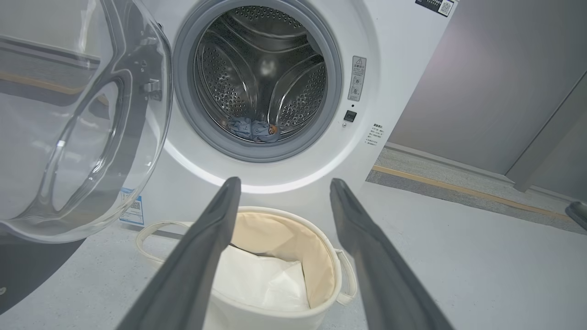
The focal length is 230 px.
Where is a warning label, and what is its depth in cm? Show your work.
Location: (359, 61)
Opposite edges: (354, 100), (360, 57)
Apparent size = √((360 - 354)² + (100 - 57)²) = 43 px
True size ≈ 8.4 cm
Distance = focal length · true size / apparent size = 230 · 8.4 / 43 = 44.9 cm
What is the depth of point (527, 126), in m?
1.43
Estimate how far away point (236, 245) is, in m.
0.57
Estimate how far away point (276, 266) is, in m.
0.59
